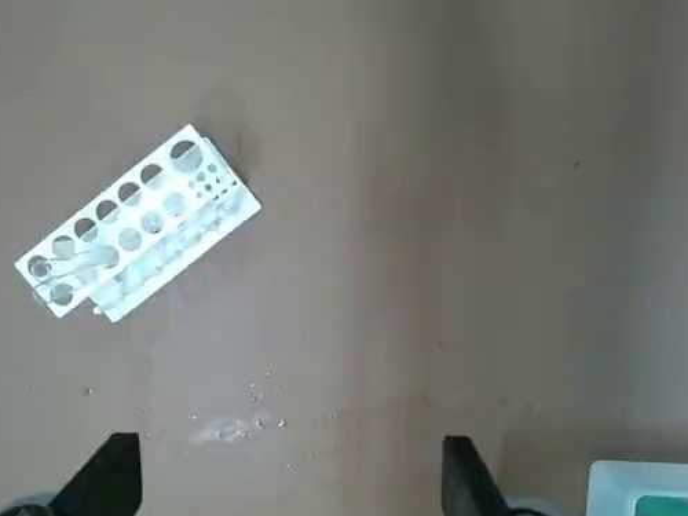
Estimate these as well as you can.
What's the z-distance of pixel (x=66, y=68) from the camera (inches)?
23.0 inches
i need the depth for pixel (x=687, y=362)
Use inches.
25.8 inches
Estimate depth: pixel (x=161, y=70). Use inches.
23.2 inches
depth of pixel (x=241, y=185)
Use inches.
23.5 inches
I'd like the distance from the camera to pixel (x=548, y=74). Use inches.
24.2 inches
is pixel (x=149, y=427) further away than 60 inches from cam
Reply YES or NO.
NO
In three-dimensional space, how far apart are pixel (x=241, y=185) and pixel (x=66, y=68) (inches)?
9.2 inches
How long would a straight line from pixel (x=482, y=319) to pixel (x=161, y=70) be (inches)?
18.3 inches
